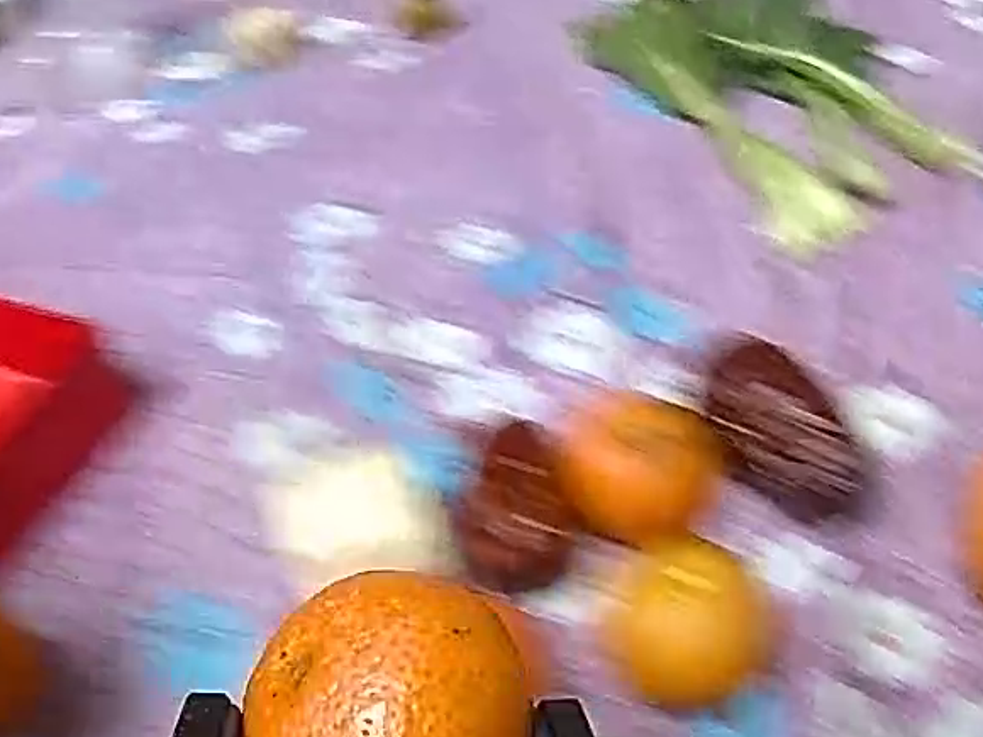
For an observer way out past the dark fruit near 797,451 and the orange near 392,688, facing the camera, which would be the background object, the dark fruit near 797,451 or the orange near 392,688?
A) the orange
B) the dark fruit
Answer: A)
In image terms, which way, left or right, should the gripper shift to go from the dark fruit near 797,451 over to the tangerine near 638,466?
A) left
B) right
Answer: A)
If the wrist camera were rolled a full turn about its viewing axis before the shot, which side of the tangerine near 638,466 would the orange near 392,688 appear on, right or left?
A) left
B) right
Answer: A)
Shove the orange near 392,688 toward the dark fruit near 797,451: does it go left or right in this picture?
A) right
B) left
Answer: A)
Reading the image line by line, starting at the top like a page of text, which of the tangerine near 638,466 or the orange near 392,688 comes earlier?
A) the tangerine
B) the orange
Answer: A)
